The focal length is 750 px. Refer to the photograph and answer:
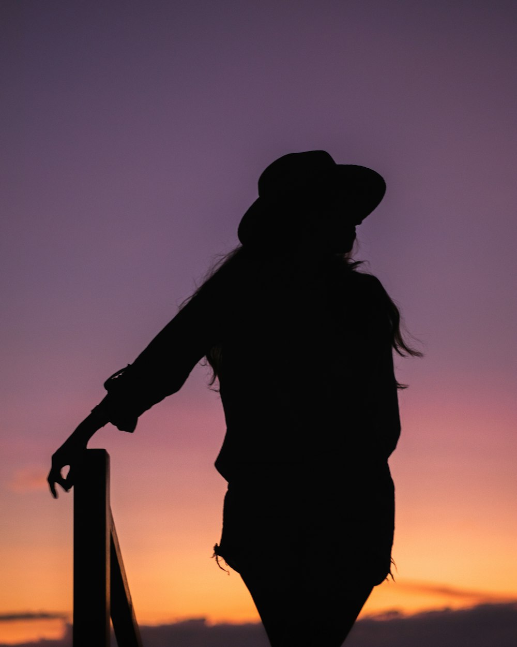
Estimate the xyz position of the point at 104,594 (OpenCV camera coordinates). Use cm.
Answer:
(-50, 88, 246)

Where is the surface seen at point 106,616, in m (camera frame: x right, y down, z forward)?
(-0.49, 0.95, 2.46)

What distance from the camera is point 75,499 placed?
2.57 m

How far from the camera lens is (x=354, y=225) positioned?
3.03m

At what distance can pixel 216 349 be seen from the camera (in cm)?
302

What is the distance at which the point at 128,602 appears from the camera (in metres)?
2.79

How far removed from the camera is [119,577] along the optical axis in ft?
8.90

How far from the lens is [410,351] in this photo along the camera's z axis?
3035mm

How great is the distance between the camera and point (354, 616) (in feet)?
8.40

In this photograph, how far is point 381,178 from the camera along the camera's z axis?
3.15 m

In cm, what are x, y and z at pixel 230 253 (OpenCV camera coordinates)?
(-11, -29, 312)

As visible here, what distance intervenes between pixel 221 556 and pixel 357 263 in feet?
4.11

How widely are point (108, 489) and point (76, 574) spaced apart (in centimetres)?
29

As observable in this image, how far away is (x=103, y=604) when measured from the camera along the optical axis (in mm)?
2459
